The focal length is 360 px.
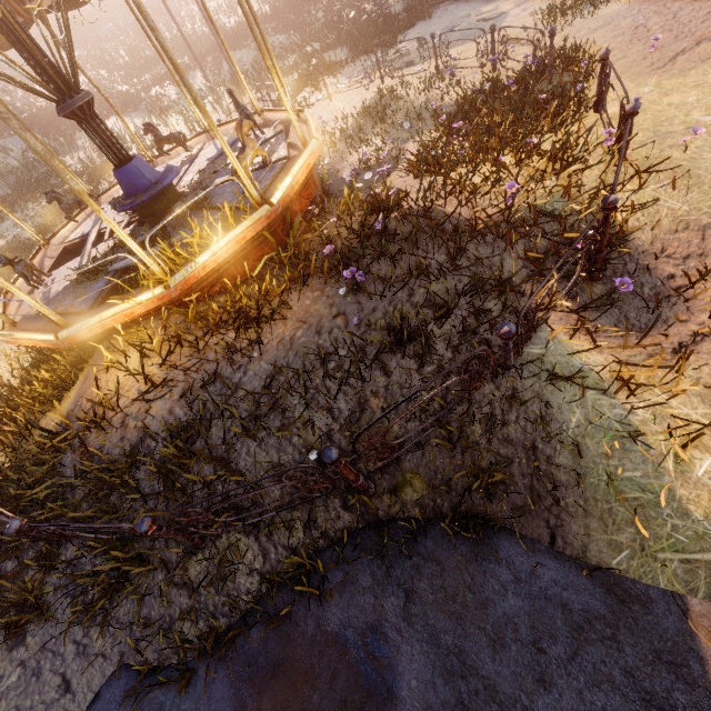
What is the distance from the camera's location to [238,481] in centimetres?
411

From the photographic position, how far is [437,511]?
12.7 feet

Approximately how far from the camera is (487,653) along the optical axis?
10.2 ft

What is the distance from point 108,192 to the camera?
33.6 feet

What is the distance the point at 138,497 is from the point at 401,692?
10.7 ft

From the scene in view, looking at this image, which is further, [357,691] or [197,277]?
[197,277]

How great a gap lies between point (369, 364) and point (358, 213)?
3.70m

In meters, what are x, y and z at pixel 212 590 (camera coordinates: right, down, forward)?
(-1.61, 2.65, 4.01)

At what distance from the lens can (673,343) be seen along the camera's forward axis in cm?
390

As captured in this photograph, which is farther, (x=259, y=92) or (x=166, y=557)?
(x=259, y=92)

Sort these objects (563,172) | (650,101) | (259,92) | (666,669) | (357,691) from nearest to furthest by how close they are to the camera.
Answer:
(666,669) → (357,691) → (563,172) → (650,101) → (259,92)

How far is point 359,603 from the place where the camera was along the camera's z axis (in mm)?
3648

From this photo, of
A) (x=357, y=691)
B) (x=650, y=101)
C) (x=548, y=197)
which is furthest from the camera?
(x=650, y=101)

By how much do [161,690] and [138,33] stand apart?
44.4 metres

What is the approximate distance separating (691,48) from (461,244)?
648 centimetres

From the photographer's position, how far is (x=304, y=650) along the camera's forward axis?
3576mm

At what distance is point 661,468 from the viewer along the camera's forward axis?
3.13 meters

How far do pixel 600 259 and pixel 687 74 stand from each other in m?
4.88

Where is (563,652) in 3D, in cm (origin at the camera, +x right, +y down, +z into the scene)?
(172, 245, 294)

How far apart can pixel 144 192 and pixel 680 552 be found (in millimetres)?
9520

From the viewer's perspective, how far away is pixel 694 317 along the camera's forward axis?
4.04 meters

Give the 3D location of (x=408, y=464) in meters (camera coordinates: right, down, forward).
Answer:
(0.58, 1.21, 3.93)
